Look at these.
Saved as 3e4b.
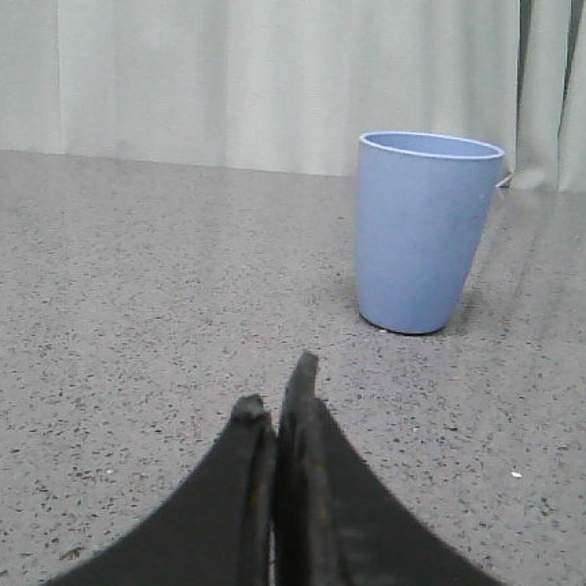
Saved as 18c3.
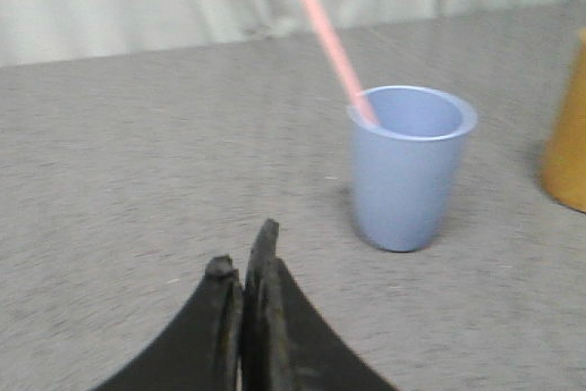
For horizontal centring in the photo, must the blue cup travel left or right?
Left.

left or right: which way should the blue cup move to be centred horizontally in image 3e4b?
Left.

